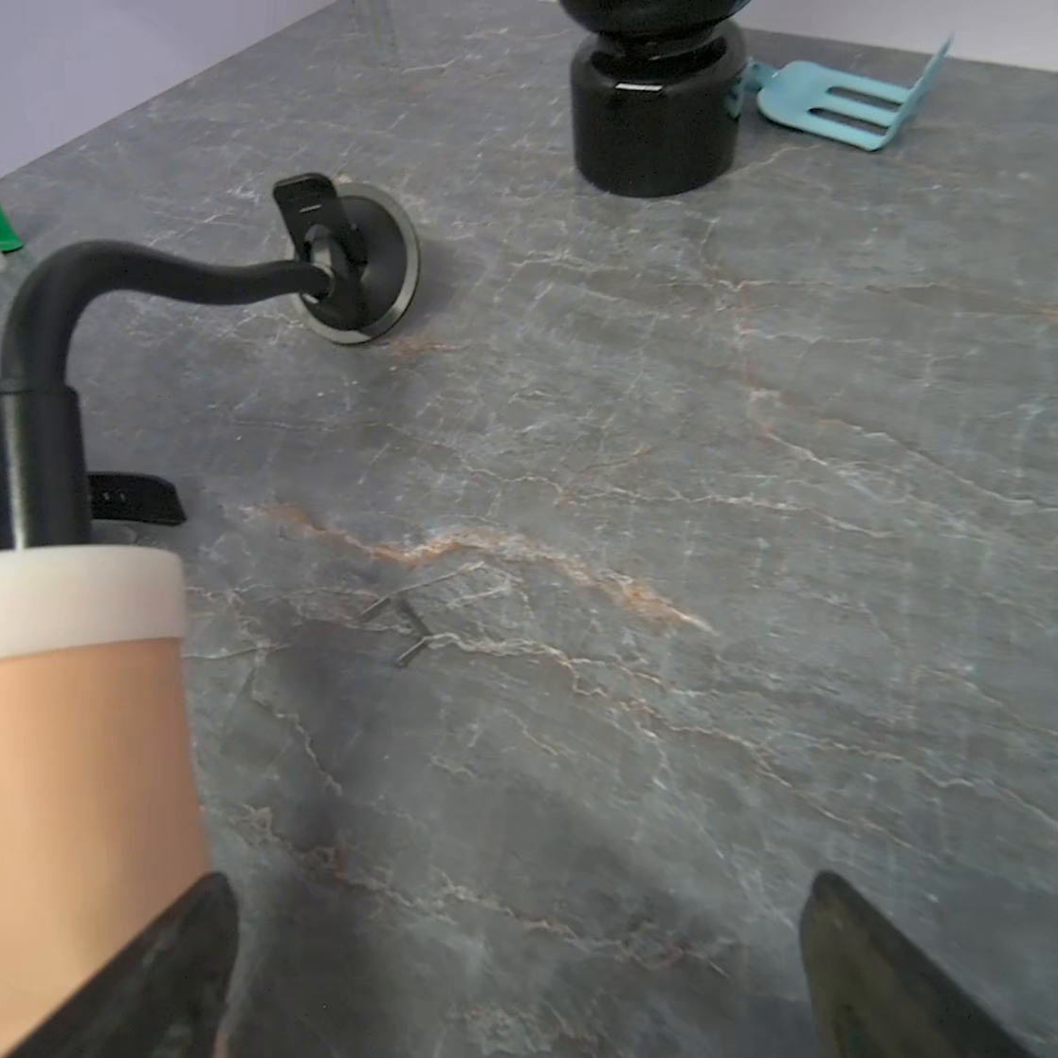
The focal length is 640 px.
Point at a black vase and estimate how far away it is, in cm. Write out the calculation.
Location: (662, 61)
Edges: (573, 98), (740, 98)
Size in pixels = 740 - 573 = 167 px
Real size ~ 8.6 cm
Depth = focal length * real size / size in pixels = 640 * 8.6 / 167 = 33.0 cm
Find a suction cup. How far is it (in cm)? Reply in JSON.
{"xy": [365, 305], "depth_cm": 30.1}
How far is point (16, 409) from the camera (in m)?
0.128
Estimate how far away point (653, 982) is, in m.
0.157
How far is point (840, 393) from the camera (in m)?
0.253
